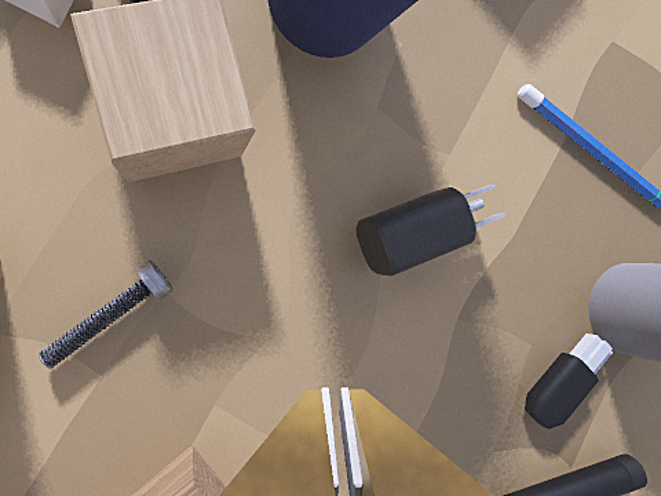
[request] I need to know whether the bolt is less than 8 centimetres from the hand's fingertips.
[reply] no
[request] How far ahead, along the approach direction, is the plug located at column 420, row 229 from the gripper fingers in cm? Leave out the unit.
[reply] 8.9
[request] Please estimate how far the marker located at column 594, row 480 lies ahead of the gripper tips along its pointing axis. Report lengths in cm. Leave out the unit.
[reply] 6.2
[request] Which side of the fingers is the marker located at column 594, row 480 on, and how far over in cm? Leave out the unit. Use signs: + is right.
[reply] 12.9
